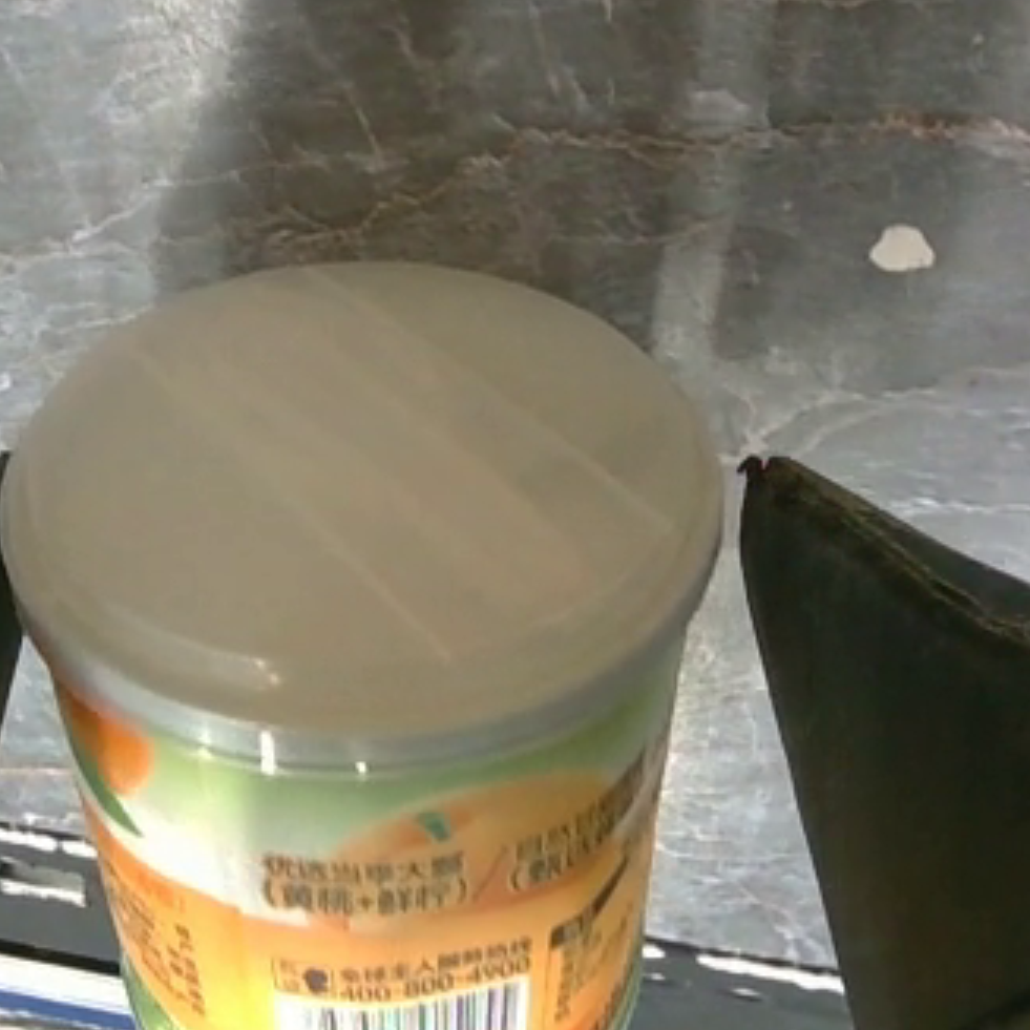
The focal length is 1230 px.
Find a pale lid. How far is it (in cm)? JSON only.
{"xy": [332, 515], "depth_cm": 11.8}
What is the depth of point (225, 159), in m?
0.16
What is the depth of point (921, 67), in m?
0.14
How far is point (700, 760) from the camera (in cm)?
20.5
